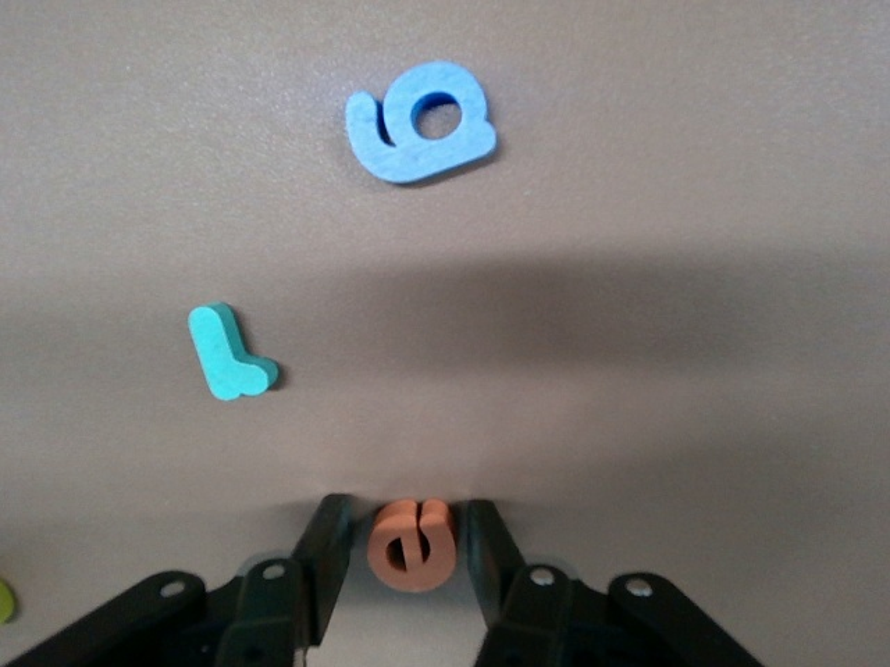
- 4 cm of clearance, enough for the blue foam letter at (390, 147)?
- Yep.
